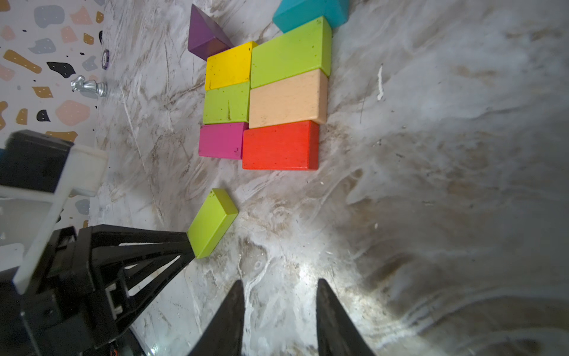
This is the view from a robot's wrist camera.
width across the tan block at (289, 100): 29 mm.
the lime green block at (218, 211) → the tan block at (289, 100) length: 105 mm.
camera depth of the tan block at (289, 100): 134 mm.
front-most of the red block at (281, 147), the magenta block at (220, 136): The red block.
